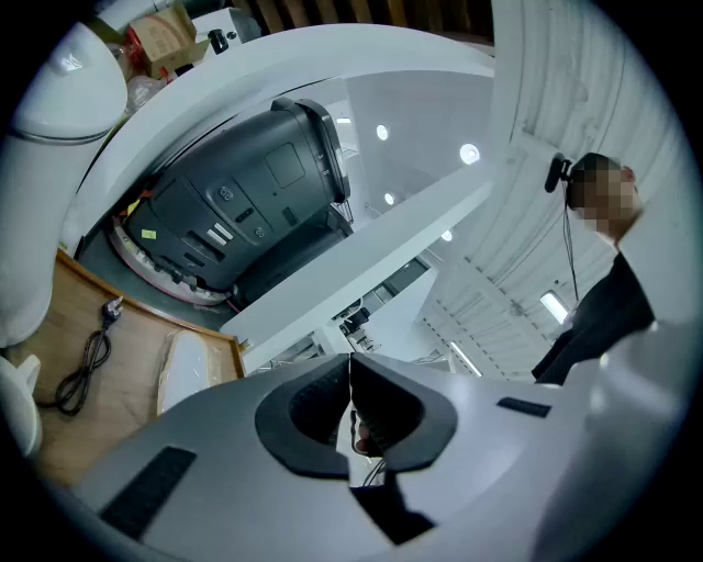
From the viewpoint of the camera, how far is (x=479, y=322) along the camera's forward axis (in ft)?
8.72

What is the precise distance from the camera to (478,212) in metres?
1.62

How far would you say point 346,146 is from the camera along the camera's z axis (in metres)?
4.28

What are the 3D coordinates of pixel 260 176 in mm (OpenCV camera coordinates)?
(-338, -384, 526)

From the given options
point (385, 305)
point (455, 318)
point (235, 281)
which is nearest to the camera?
point (235, 281)

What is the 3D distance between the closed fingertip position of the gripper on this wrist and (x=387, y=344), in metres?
5.52

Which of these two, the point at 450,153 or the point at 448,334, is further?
the point at 448,334

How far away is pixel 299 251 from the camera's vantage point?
1086 mm

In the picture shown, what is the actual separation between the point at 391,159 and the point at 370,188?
1445mm

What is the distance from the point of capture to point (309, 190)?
2.272 feet

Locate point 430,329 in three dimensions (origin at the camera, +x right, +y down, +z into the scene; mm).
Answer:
(2523, 1673, 4809)

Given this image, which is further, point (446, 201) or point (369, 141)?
point (369, 141)

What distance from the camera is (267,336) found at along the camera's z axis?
702 millimetres

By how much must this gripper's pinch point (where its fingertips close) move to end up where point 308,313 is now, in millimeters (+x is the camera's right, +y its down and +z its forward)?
(-198, 111, 616)

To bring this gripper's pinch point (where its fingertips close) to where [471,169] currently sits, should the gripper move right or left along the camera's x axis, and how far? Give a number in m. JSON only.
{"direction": "right", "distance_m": 0.912}

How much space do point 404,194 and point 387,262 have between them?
4.59 metres

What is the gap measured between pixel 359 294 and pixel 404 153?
436.7 centimetres

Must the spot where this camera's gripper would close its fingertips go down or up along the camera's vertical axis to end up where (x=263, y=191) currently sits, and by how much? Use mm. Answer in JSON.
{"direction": "up", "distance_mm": 395}

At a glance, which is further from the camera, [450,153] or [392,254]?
[450,153]

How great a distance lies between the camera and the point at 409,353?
469.3cm

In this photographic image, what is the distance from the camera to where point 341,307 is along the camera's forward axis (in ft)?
2.82

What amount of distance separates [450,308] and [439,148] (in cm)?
351.0

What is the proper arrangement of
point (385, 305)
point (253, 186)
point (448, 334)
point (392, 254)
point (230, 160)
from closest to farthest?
1. point (230, 160)
2. point (253, 186)
3. point (392, 254)
4. point (448, 334)
5. point (385, 305)

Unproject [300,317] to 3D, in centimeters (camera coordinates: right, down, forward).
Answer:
(-22.3, 18.3, 71.5)

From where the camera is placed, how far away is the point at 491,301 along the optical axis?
216.3cm

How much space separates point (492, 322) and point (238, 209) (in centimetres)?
358.9

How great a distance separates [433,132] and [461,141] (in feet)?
2.19
